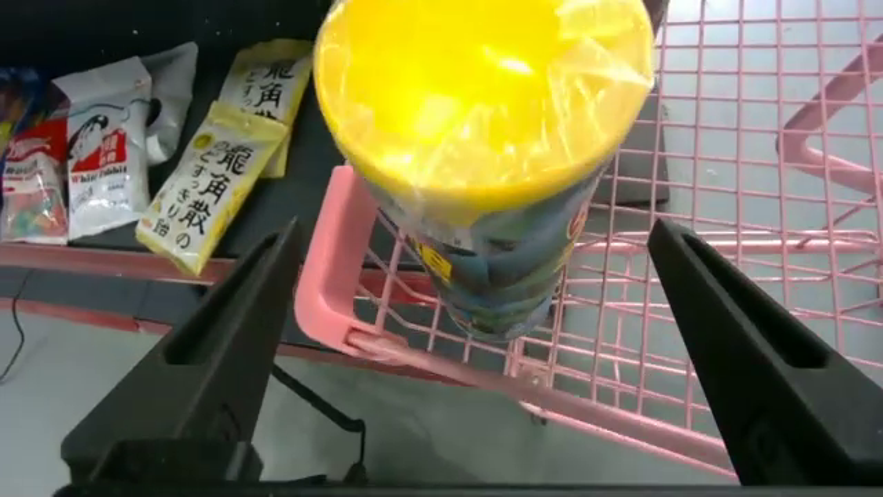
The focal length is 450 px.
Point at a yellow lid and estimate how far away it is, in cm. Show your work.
Position in the image: (483, 91)
Endpoints: (323, 111), (638, 111)
Span in pixels = 638 - 323 = 315 px
Actual span ≈ 5.6 cm
Distance from the camera = focal length * actual span / span in pixels = 450 * 5.6 / 315 = 8.0 cm
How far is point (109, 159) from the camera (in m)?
0.540
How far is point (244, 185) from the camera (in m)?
0.480
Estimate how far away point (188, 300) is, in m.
1.008
